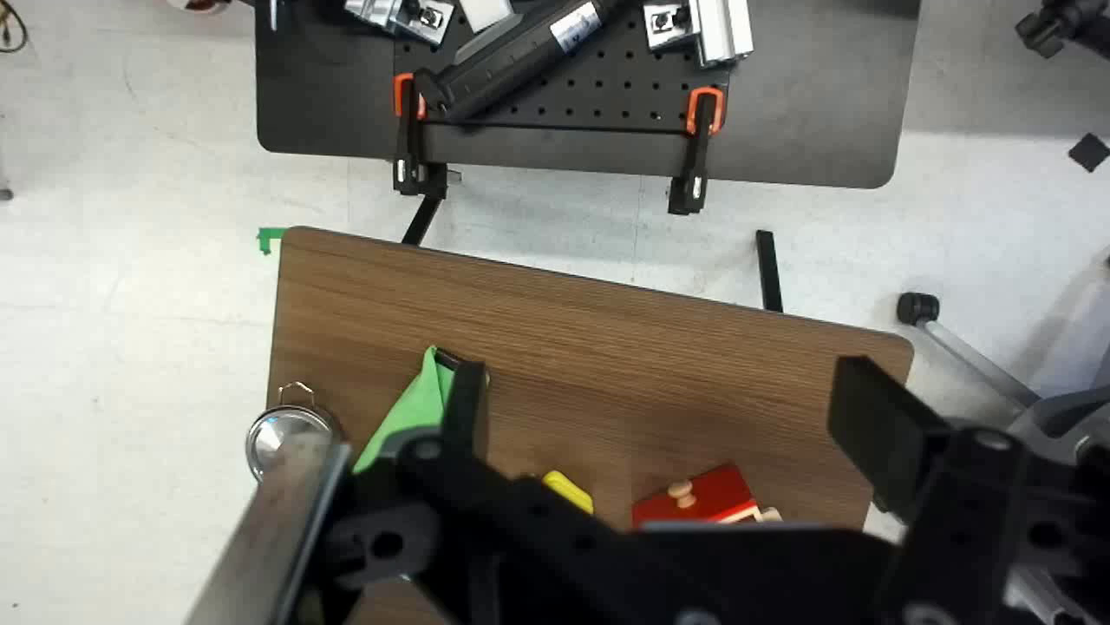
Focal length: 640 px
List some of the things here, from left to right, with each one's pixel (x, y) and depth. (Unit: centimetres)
1. metal strainer: [264, 439], 67.0 cm
2. green cloth: [422, 404], 66.2 cm
3. black cylindrical tool: [545, 35], 56.1 cm
4. yellow block: [555, 480], 64.9 cm
5. black perforated board: [613, 81], 58.5 cm
6. red wooden box: [721, 495], 59.8 cm
7. black perforated board: [819, 99], 58.0 cm

